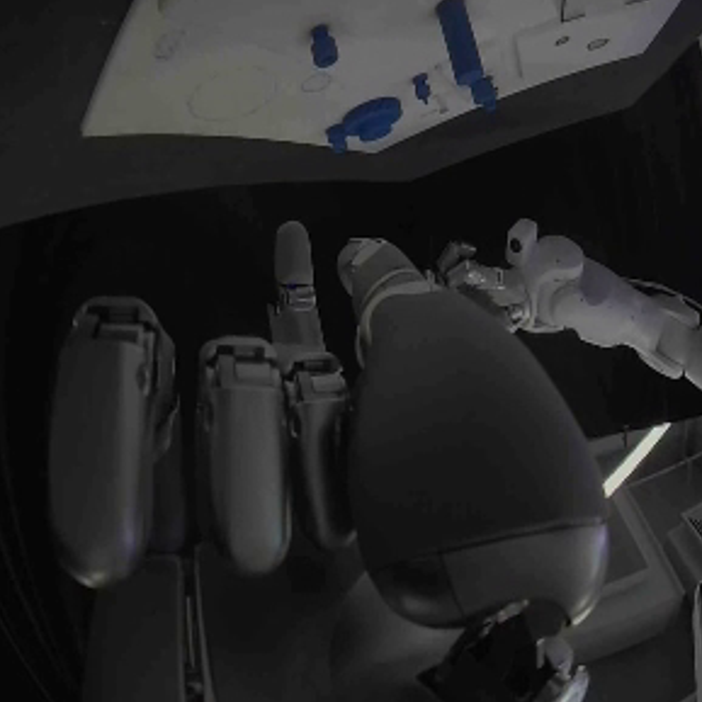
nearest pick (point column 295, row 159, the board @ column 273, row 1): board @ column 273, row 1
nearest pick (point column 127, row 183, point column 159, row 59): point column 159, row 59
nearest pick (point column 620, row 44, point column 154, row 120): point column 154, row 120
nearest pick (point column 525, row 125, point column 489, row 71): point column 489, row 71
